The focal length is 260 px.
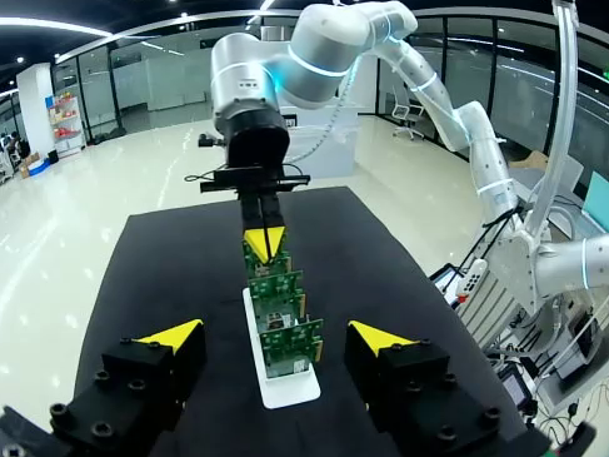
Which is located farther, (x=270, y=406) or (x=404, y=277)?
(x=404, y=277)

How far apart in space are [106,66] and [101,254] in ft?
16.067

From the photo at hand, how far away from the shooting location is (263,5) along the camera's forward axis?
148.85 inches

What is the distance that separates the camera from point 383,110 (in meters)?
5.393

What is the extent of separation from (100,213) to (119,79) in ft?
13.000

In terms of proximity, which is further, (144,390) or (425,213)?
(425,213)

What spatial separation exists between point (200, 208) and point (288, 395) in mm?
569

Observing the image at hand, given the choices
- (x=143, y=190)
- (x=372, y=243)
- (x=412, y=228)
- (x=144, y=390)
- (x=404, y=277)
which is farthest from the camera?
(x=143, y=190)

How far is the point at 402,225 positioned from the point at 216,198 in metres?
1.660

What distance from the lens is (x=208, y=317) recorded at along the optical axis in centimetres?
41.5

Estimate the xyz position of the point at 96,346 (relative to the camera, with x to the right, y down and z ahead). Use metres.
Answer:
(-0.359, 0.210, 0.320)

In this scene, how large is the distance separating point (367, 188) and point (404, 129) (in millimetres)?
2713

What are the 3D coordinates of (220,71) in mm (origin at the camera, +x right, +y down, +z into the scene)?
(-117, -228, 319)

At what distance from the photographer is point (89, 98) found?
12.306 ft

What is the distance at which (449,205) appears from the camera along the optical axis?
243.2cm

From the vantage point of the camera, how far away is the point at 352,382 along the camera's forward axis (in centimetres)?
33.2

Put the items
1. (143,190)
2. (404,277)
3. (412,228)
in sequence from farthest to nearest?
(143,190) > (412,228) > (404,277)

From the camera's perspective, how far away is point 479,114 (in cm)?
62.2

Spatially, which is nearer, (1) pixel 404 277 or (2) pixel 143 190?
(1) pixel 404 277

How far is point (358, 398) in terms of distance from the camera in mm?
309

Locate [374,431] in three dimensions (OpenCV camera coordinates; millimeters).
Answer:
(100, 269, 266)

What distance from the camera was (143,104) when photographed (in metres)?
4.381

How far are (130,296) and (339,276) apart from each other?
0.425 meters
